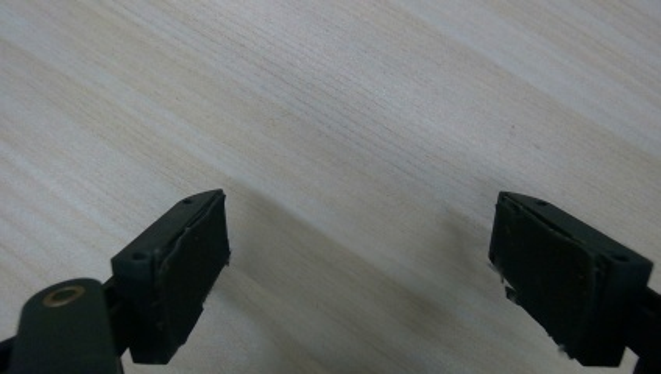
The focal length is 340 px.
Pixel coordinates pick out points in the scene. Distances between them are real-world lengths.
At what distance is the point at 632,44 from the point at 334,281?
137 mm

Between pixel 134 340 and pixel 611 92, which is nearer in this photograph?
pixel 134 340

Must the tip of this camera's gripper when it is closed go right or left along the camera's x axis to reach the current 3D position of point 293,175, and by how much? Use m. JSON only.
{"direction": "left", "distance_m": 0.021}

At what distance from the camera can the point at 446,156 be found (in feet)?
0.390

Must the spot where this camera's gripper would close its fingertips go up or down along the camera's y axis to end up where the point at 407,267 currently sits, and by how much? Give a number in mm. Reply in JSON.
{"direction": "down", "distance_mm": 21}

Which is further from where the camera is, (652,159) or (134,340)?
(652,159)

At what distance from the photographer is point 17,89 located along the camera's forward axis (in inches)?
4.69

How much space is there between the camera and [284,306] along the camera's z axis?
0.115 meters

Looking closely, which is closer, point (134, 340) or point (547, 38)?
point (134, 340)

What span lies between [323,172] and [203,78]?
2.13 inches

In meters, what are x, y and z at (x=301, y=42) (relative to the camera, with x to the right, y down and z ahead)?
(-0.010, -0.052, 0.122)

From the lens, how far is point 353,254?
11.6 centimetres

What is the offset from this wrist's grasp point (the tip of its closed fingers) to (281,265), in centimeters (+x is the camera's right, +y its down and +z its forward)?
(-2.5, 2.1, 0.4)

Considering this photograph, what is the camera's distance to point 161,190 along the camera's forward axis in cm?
11.6

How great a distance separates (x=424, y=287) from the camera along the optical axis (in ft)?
0.379

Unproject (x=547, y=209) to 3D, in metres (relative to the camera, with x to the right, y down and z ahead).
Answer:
(0.052, 0.005, 0.080)

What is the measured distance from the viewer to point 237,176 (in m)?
0.117

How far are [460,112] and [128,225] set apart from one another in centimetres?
12.1

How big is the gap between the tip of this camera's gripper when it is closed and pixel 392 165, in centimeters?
2.0

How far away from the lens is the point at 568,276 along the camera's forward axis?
0.220 ft

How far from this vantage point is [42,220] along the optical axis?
115 mm

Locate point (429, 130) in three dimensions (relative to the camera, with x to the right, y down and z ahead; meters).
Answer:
(0.035, -0.020, 0.120)

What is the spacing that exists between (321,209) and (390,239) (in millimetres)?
26

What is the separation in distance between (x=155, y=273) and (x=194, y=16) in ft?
0.331

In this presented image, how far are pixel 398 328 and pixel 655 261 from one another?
3.61 inches
